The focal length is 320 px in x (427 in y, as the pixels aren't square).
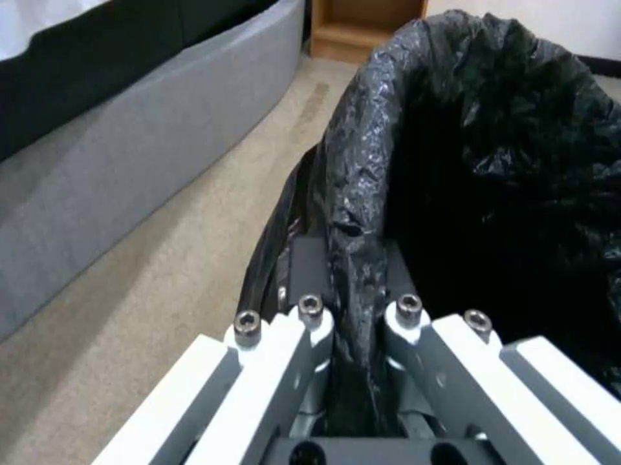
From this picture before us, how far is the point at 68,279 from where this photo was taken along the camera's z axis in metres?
0.462

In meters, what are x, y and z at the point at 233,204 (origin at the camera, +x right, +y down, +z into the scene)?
(-0.151, -0.040, 0.622)

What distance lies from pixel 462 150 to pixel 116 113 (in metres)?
0.477

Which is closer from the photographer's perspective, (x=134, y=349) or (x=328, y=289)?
(x=328, y=289)

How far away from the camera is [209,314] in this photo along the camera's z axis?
0.461 meters

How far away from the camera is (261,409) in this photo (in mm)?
65

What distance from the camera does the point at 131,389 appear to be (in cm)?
38.3

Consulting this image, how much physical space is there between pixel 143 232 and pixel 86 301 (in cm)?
12.7

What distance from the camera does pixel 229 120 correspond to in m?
0.709

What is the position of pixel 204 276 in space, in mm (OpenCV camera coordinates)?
(-168, 53, 505)

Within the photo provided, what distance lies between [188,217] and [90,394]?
0.272 meters

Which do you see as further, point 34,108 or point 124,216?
point 124,216

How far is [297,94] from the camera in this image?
0.971 meters

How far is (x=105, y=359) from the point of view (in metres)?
0.404

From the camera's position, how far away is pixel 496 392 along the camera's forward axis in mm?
63

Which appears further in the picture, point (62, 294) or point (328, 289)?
point (62, 294)

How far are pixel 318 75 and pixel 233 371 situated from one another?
1.093 meters

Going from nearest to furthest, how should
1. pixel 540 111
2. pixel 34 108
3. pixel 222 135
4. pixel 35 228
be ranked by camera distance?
pixel 540 111 → pixel 34 108 → pixel 35 228 → pixel 222 135

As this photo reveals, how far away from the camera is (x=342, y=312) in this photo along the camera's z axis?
9.7 cm

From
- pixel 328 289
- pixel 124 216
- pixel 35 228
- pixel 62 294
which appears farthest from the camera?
pixel 124 216

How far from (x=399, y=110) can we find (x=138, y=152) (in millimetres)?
506

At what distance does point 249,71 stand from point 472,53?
2.172 ft

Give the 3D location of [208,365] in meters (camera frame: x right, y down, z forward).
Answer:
(-0.025, 0.025, 0.077)
